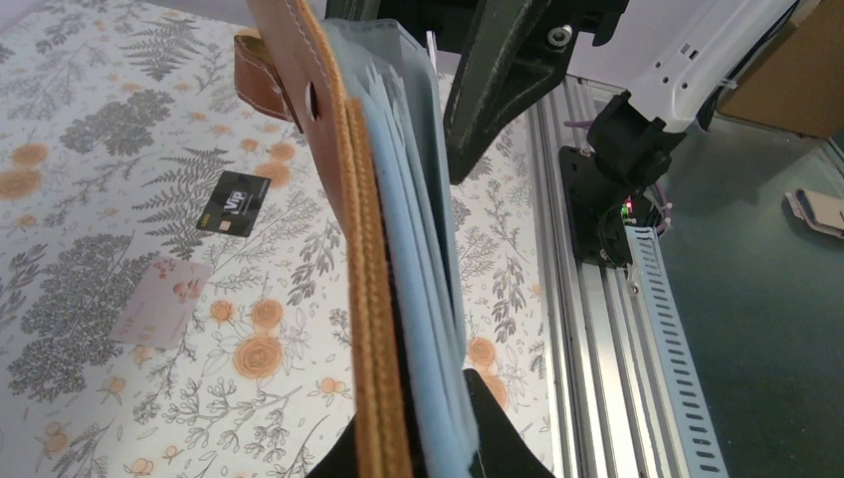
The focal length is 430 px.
Relative to the gripper, how far over to the left or right is the black card seen at (236, 201), in mm? Format: JSON Count left as positive.
=> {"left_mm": 207}
Estimate how much forward motion is left before the fingertips come level with the black card seen at (236, 201). Give it in mm. Format: JSON
=> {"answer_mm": 358}
Is the gripper currently to the right of the pale pink card seen at (150, 324), so that it must move left? Format: JSON
=> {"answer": true}
Along the approach axis only, how far from the fingertips to the pale pink card seen at (150, 324), in mm? Format: JSON
=> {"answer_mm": 224}
